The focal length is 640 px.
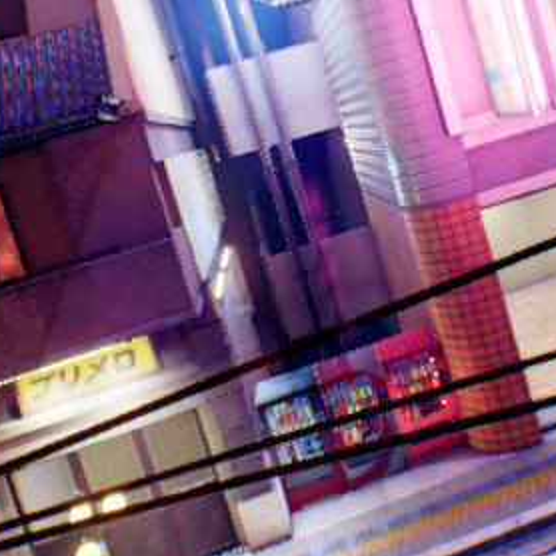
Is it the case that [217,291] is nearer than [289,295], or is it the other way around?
[217,291]

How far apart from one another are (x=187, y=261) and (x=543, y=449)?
679cm

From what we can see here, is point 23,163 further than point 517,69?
Yes

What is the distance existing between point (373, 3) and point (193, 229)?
194 inches

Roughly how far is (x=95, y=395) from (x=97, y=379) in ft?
0.82

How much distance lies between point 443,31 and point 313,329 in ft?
27.2

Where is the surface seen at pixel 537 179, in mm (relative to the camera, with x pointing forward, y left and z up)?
(10380, -4437, 1683)

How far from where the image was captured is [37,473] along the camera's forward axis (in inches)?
514

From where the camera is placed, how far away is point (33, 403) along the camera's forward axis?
10870 mm

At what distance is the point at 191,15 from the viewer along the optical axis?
23.5 metres

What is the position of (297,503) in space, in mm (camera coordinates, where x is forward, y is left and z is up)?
(12080, -422, -3770)

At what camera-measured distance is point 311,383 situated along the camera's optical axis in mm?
11698

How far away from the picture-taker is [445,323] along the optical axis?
11.3 metres

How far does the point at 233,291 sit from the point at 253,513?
517 cm

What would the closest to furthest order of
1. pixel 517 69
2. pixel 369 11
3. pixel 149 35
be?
1. pixel 517 69
2. pixel 369 11
3. pixel 149 35

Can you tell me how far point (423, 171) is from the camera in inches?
408

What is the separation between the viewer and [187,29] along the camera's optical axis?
931 inches

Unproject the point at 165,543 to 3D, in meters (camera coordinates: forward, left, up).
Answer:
(11.70, 1.73, -4.15)

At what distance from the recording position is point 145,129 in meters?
9.22

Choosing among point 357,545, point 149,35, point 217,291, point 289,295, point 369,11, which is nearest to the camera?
point 369,11

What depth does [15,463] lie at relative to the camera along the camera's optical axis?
2573 millimetres

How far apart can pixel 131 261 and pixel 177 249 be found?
65 centimetres

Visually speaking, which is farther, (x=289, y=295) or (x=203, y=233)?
(x=289, y=295)
